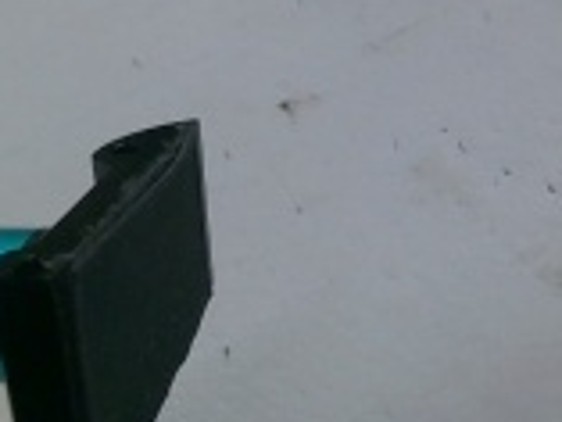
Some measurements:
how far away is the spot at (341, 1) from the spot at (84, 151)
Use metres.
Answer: That's roughly 0.109 metres.
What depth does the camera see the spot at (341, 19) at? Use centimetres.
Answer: 28.3 centimetres from the camera.
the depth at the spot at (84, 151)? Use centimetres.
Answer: It's about 25.0 centimetres away.
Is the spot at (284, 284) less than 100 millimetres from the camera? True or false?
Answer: False.
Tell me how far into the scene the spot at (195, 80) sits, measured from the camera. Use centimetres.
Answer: Roughly 26.8 centimetres from the viewpoint.
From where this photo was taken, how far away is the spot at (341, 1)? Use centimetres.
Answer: Its depth is about 29.0 centimetres.
